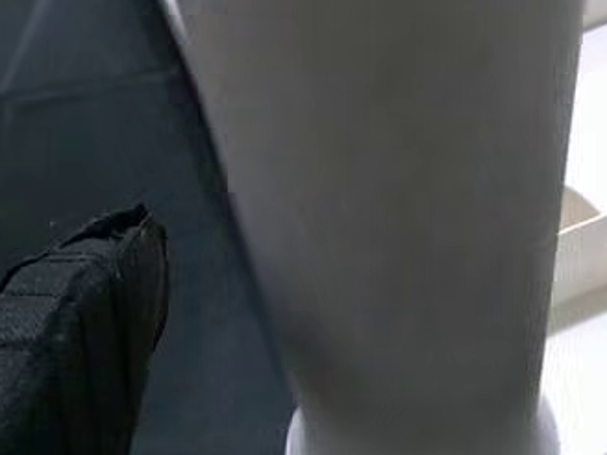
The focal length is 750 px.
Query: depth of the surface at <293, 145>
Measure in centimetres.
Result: about 7.4 centimetres
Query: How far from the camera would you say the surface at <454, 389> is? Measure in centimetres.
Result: about 9.7 centimetres
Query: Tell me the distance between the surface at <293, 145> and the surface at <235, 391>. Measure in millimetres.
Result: about 140 millimetres
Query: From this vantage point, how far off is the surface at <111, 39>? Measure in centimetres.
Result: about 33.4 centimetres
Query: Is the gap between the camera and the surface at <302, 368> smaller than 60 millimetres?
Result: nope
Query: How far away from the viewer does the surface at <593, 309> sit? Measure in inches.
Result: about 7.5 inches
